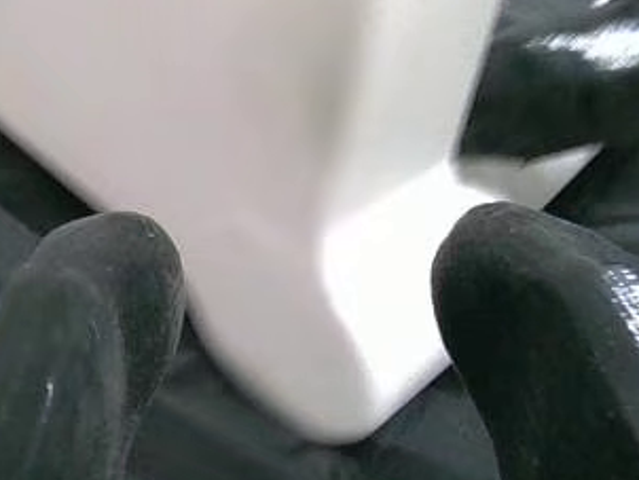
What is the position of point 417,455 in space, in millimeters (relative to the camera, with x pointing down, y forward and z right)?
(46, 189, 20)

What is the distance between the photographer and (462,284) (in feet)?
0.312

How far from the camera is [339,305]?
184 millimetres

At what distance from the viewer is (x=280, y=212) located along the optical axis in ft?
0.557

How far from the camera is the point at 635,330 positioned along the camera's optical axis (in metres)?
0.069

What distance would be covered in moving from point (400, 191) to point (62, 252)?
0.361ft

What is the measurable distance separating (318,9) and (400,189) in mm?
58

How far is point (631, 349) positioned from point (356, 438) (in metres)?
0.128

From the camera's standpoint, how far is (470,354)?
94mm

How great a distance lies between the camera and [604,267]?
0.246 ft

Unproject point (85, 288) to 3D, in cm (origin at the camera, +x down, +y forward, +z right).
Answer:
(0.4, 7.3, -2.0)

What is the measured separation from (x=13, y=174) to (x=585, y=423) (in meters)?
0.183

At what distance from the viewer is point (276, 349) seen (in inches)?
7.49

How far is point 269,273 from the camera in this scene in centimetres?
18.4

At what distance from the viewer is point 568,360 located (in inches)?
2.82

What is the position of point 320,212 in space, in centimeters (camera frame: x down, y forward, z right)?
(-0.6, 16.6, 0.0)
